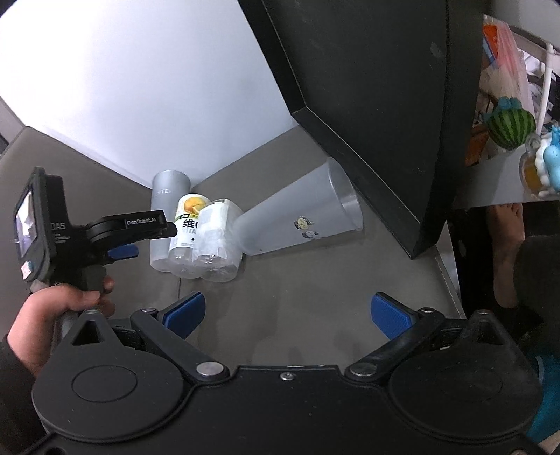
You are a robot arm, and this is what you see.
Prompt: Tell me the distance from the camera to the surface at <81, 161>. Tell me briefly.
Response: Maybe 381 millimeters.

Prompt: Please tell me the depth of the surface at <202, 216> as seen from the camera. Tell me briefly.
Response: Depth: 360 millimeters.

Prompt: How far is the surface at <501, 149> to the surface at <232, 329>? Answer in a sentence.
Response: I get 343 millimeters.

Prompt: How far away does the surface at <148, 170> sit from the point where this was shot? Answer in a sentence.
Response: It's 486 millimeters away.

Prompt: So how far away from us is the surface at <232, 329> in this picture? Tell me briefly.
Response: About 310 millimeters from the camera.

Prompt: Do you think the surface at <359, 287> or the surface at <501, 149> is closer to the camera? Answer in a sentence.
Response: Pretty sure it's the surface at <501, 149>.

